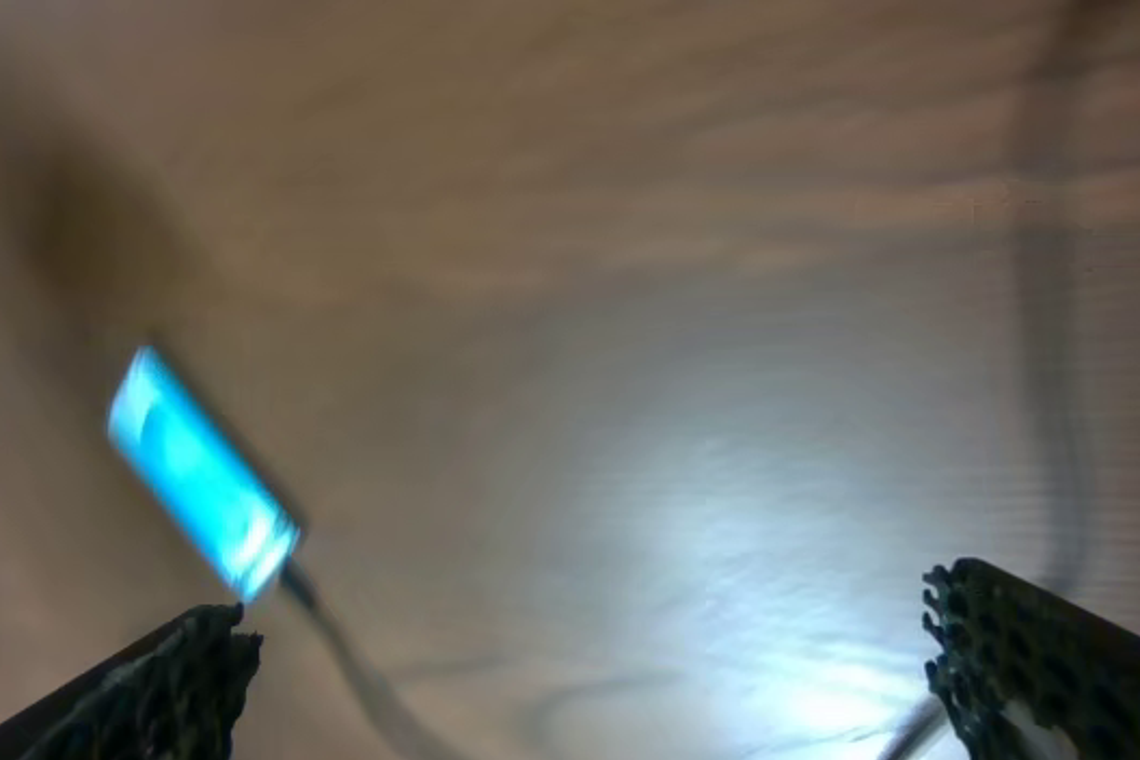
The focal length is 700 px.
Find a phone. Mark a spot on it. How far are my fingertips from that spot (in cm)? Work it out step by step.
Where the fingertips would meet: at (559, 642), depth ≈ 9.5 cm
Phone: at (186, 460), depth ≈ 40.3 cm
Forward = object depth - fingertip depth = 40.3 - 9.5 = 30.8 cm
Right of the fingertips ≈ -21.6 cm
Down from the fingertips ≈ 0.9 cm
Straight-line distance = sqrt(forward^2 + right^2 + down^2) = sqrt(30.8^2 + (-21.6)^2 + 0.9^2) = 37.6 cm
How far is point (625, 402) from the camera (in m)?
0.292
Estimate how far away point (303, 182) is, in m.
0.333
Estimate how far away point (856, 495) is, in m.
0.262
